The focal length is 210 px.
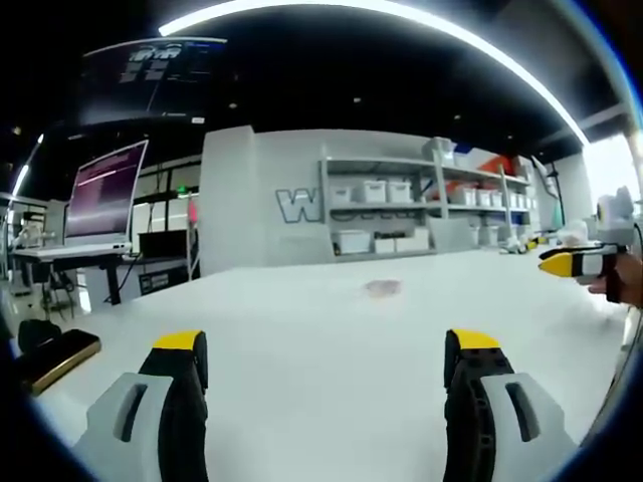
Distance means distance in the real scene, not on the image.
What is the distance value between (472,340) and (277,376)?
0.526 feet

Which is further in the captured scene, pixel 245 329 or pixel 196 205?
pixel 196 205

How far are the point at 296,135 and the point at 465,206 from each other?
2.662m

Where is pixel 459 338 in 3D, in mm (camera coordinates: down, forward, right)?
(50, 84, 68)

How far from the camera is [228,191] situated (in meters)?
2.561

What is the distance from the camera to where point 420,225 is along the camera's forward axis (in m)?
3.062

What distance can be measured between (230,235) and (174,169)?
2028mm

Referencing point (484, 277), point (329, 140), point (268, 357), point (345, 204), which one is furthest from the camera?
point (329, 140)

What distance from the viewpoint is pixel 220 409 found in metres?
0.104

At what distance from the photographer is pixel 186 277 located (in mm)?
2296

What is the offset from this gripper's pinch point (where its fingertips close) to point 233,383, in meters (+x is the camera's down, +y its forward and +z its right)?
(0.075, 0.019, -0.077)

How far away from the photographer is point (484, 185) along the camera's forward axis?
10.026 ft

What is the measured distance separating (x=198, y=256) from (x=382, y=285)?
2.598 metres

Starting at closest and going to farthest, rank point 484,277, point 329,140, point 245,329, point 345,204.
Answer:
point 245,329 → point 484,277 → point 345,204 → point 329,140

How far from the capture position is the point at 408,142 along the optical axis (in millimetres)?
3087

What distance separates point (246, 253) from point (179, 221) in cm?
165.0

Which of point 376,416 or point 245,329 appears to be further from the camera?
point 245,329

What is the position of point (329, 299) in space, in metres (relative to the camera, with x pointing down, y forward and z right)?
(0.126, 0.438, 0.008)

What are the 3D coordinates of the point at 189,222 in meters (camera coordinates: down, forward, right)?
(-0.219, 2.299, -1.712)

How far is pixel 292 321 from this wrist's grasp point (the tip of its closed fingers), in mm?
209

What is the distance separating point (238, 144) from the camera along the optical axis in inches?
101.82

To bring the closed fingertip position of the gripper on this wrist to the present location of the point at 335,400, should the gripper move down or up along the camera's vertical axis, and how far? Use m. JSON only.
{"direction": "down", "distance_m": 0.069}

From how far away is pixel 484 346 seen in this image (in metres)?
0.070

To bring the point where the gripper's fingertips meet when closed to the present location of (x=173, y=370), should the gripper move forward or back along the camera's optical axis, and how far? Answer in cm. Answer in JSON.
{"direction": "back", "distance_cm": 6.9}

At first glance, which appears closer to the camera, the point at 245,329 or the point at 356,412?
the point at 356,412

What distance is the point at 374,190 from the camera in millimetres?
2289

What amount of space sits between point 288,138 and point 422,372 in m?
3.211
